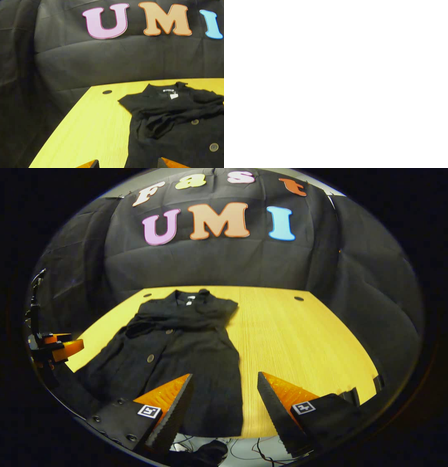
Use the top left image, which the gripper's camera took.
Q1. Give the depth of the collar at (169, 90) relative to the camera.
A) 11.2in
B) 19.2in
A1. B) 19.2in

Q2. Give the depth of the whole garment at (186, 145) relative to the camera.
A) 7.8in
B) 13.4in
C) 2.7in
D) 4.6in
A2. A) 7.8in

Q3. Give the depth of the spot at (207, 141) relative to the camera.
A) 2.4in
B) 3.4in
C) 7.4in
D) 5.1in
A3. C) 7.4in

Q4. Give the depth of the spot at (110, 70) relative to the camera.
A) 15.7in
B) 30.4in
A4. B) 30.4in

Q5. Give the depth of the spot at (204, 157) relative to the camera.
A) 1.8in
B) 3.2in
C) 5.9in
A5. C) 5.9in

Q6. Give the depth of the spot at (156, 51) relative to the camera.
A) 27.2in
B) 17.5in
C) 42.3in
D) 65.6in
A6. A) 27.2in

